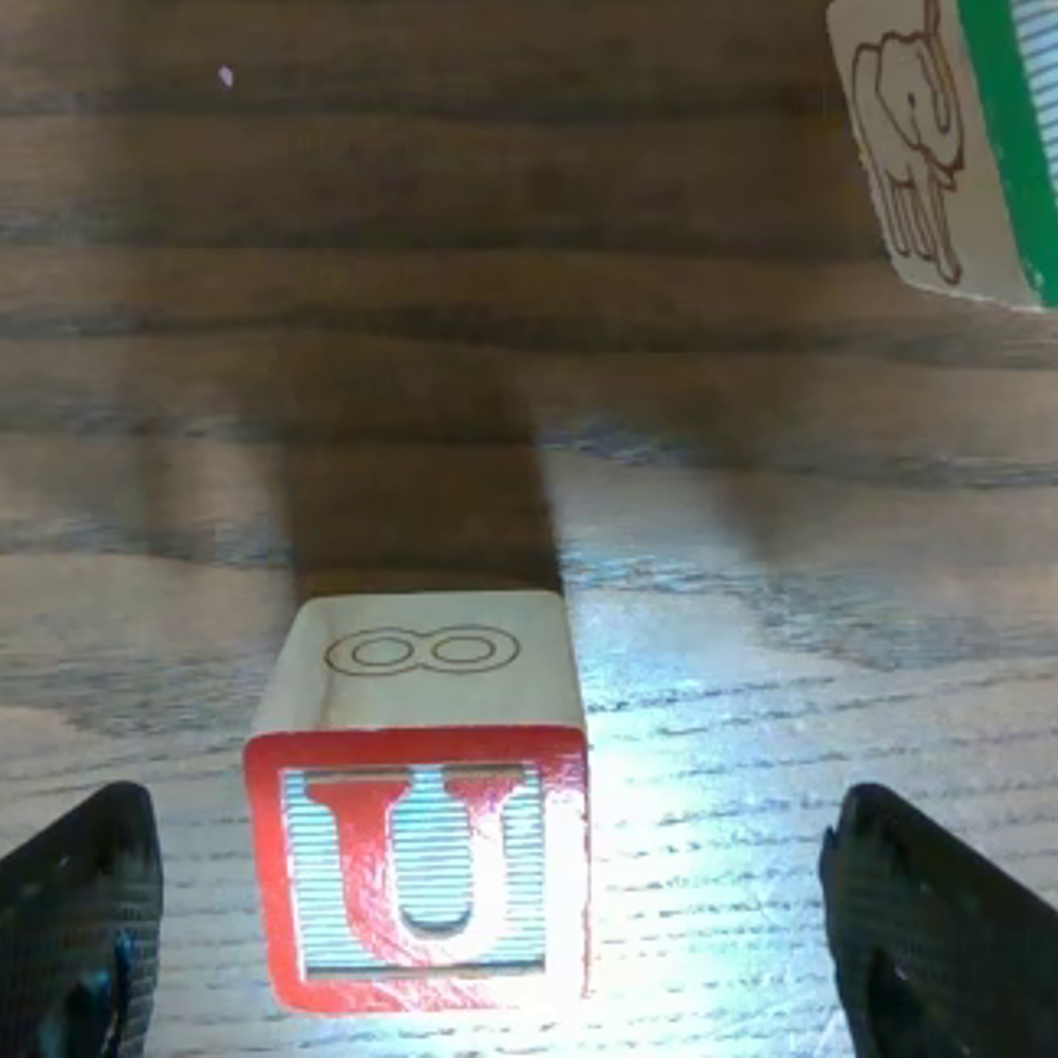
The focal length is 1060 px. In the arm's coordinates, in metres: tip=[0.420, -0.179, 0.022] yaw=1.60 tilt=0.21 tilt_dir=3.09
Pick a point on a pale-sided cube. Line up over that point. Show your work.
Pale-sided cube: pixel (416, 752)
Going straight down, the gripper lands at: (474, 846)
Offset right in the image ≈ -0.005 m
Offset up in the image ≈ 0.009 m
Image right, in the arm's axes = (cos(yaw), sin(yaw)) = (cos(1.60), sin(1.60)) = (-0.029, 1.000)
Image up, in the arm's axes = (-sin(yaw), cos(yaw)) = (-1.000, -0.029)
Move = offset right × image right + offset up × image up = -0.005 × (-0.029, 1.000) + 0.009 × (-1.000, -0.029) = (-0.009, -0.005) m
Goal = tip + move = (0.420, -0.179) + (-0.009, -0.005) = (0.411, -0.184) m
Length of the move = √((-0.009)² + (-0.005)²) = 0.010 m
Lined up already (within 0.02 m)? 0.010 < 0.02, so yes
